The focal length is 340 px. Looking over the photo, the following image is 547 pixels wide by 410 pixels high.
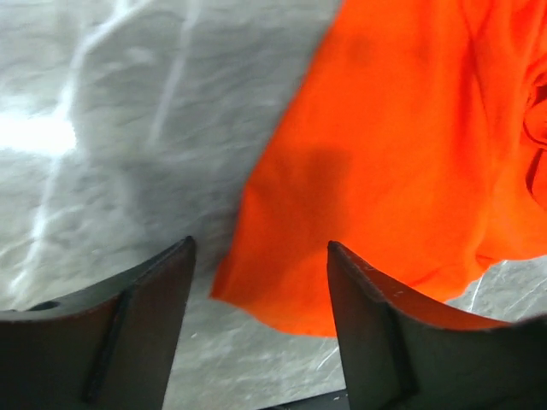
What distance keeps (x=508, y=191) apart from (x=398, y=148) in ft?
0.28

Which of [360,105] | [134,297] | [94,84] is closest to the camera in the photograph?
[134,297]

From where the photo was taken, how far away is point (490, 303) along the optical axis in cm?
26.2

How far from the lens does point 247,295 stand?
0.558 ft

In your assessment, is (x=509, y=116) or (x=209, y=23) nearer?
(x=209, y=23)

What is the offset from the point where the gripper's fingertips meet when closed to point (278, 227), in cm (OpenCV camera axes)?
(0.9, -0.8, 0.9)

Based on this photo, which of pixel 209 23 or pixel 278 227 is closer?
pixel 209 23

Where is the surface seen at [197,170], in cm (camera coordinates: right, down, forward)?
(-3.0, -1.5, 13.6)

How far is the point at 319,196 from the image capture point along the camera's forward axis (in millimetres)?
157

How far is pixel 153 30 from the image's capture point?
10.9cm

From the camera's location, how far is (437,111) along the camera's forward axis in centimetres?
15.5

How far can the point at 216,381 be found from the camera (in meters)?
0.20

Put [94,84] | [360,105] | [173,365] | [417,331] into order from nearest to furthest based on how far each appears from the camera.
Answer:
[417,331]
[94,84]
[360,105]
[173,365]

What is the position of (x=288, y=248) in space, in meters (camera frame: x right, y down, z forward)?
(0.008, 0.021, 0.165)

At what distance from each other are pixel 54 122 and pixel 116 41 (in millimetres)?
35

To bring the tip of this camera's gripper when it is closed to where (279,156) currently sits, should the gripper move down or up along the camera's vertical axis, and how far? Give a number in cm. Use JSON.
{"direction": "up", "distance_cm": 3.9}

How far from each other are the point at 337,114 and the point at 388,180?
46 mm

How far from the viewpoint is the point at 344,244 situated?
175 millimetres

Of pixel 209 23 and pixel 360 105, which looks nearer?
pixel 209 23

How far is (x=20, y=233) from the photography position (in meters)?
0.13

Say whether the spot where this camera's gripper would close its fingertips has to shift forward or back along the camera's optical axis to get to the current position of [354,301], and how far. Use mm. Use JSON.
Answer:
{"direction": "back", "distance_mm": 48}

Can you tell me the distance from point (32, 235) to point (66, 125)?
4.6cm

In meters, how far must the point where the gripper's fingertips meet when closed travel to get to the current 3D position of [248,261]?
0.01

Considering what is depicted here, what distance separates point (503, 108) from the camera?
154 millimetres

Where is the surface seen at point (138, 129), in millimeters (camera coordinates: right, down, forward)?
(-49, -29, 122)

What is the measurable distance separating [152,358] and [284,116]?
0.10 m

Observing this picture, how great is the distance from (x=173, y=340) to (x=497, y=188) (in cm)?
18.0
